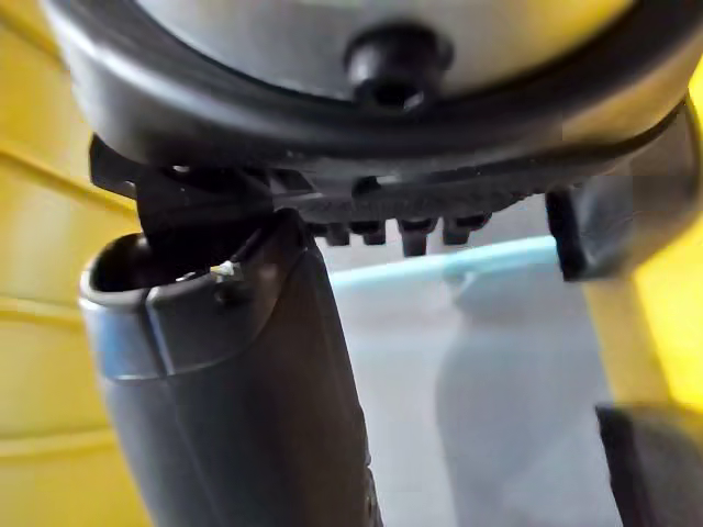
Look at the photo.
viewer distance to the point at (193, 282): 0.058 meters
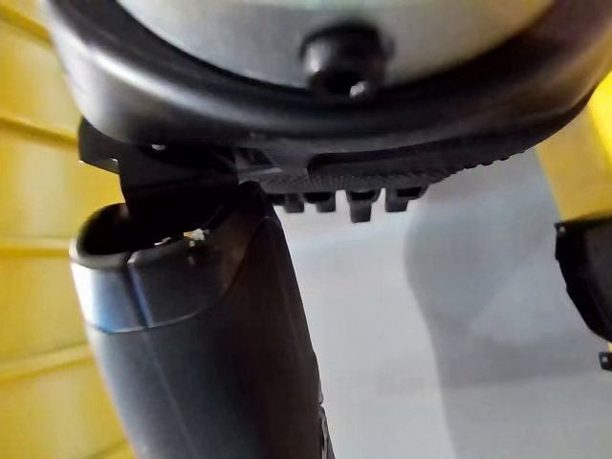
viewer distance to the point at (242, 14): 0.052 meters
